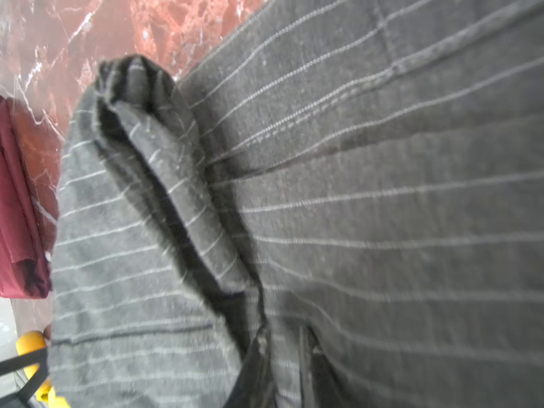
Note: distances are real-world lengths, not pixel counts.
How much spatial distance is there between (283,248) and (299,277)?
0.01 m

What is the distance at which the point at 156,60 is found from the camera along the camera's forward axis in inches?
5.47

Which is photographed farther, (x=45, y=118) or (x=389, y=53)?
(x=45, y=118)

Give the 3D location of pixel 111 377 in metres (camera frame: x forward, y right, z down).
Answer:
(0.130, -0.088, 0.090)

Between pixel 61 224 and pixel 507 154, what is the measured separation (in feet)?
0.61

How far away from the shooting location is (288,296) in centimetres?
9.8

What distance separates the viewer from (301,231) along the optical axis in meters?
0.09

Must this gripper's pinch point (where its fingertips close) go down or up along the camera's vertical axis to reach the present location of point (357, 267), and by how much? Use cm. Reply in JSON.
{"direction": "up", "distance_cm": 3.0}

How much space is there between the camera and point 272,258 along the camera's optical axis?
3.98 inches

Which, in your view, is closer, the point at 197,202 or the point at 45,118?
the point at 197,202

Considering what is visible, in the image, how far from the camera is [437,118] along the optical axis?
6.7 cm

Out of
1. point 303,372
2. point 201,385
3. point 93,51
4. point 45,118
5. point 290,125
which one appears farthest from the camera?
point 45,118

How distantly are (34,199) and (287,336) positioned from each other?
0.35m

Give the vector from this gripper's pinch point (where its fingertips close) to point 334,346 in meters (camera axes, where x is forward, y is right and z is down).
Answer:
(-0.011, 0.020, -0.002)

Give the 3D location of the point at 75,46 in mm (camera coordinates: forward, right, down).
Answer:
(188, -154, -117)

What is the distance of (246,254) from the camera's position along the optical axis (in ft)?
0.36

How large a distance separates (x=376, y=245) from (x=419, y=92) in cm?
4.7

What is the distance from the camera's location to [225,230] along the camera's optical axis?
4.39 inches

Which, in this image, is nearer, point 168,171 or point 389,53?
point 389,53

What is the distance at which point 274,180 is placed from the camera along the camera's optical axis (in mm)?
94

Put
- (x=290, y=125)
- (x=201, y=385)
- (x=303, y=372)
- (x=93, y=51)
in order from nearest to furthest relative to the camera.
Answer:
(x=303, y=372), (x=290, y=125), (x=201, y=385), (x=93, y=51)

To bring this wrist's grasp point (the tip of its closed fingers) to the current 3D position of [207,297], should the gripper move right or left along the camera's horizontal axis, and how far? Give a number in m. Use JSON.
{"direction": "left", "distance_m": 0.033}

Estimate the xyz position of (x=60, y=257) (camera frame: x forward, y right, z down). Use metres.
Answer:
(0.127, -0.113, 0.027)

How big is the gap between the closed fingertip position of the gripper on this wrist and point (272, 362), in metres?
0.02

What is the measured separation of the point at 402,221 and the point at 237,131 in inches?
2.96

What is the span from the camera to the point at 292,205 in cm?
9.1

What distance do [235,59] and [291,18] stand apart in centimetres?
2.9
